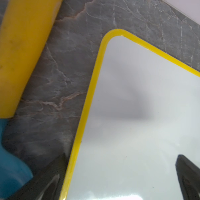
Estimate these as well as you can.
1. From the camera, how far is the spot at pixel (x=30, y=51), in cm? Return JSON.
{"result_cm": 8.4}
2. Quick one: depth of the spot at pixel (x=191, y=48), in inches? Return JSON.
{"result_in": 5.0}
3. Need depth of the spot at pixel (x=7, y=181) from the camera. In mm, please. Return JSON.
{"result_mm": 89}
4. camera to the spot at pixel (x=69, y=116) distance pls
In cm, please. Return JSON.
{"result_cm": 10.2}
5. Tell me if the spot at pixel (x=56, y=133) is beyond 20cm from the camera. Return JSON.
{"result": false}
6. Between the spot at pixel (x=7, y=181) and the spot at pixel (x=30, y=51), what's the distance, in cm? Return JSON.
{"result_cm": 8.5}
